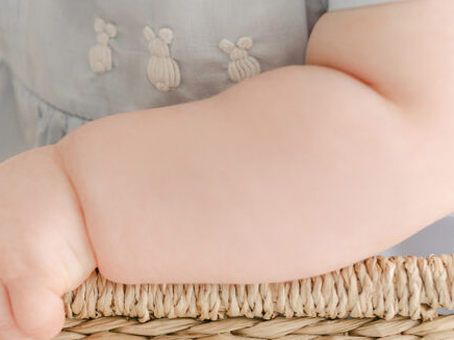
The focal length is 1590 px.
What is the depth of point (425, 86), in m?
0.451
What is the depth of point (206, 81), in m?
0.546
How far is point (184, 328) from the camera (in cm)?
46.0
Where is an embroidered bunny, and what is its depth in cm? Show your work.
Location: (161, 59)
Edges: (149, 27), (167, 90)
Apparent size = √((167 - 149)² + (90 - 27)²) = 66 px
True size ≈ 2.3 cm
Depth = focal length · true size / apparent size = 1590 · 2.3 / 66 = 55.4 cm
